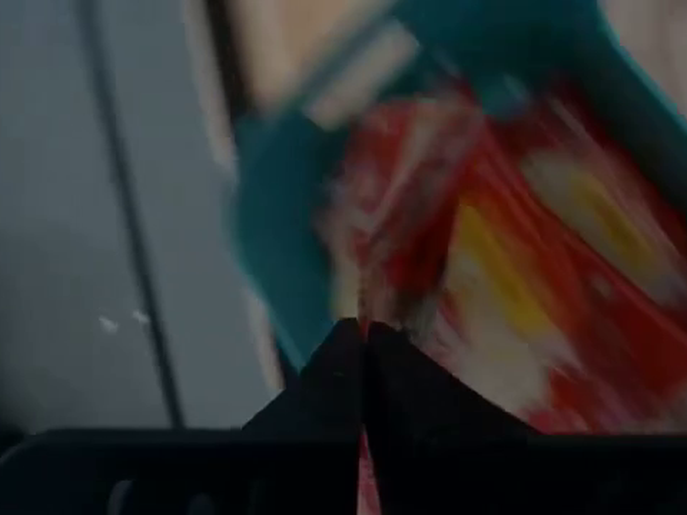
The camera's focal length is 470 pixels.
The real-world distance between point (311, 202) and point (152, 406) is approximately 1.55 metres.
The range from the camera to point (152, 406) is 1.56 metres.
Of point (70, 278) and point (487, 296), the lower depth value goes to point (487, 296).
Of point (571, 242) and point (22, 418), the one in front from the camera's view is point (571, 242).
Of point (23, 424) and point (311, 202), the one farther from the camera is point (23, 424).
